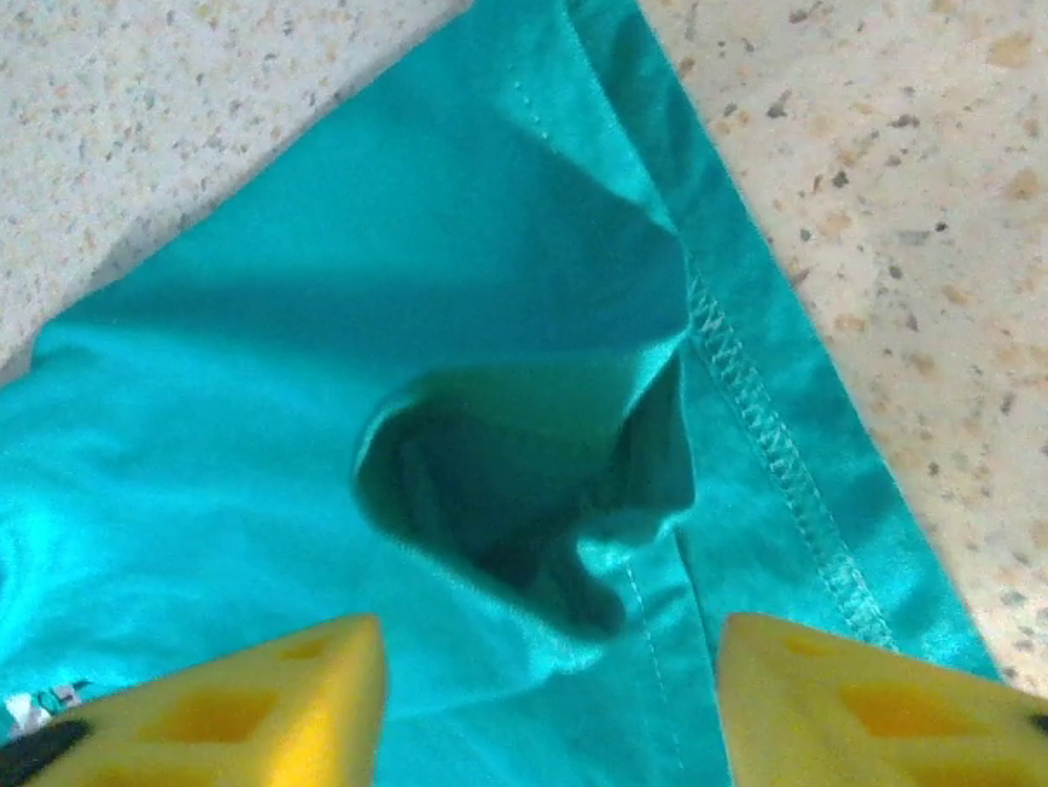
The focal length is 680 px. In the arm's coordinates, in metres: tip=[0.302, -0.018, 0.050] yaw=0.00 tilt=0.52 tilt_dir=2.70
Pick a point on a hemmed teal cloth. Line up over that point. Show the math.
Hemmed teal cloth: at (483, 381)
Going straight down, the gripper lands at: (628, 559)
Error right in the picture ≈ -0.022 m
Error up in the picture ≈ 0.032 m
Picture right, in the arm's axes = (cos(yaw), sin(yaw)) = (cos(0.00), sin(0.00)) = (1.000, 0.000)
Picture up, in the arm's axes = (-sin(yaw), cos(yaw)) = (0.000, 1.000)
Move = error right · picture right + error up · picture up = -0.022 · (1.000, 0.000) + 0.032 · (0.000, 1.000) = (-0.022, 0.032) m
Goal = tip + move = (0.302, -0.018) + (-0.022, 0.032) = (0.280, 0.014) m
Length of the move = √((-0.022)² + 0.032²) = 0.039 m
Already lined up (within 0.02 m)? 0.039 ≥ 0.02, so no
